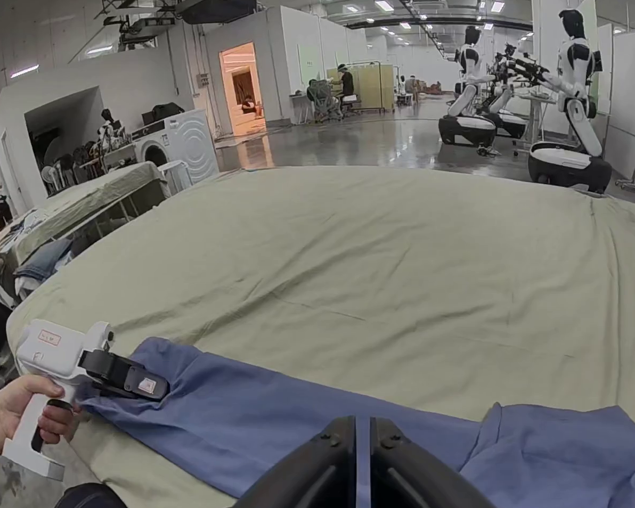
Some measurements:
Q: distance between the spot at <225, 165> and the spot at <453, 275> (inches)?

172.8 in

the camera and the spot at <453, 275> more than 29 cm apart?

Yep

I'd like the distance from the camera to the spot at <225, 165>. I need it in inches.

170.2 in

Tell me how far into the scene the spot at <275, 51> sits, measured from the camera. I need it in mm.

6351 mm

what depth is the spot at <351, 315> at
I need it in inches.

16.6 in

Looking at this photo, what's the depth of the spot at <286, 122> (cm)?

721.9 cm

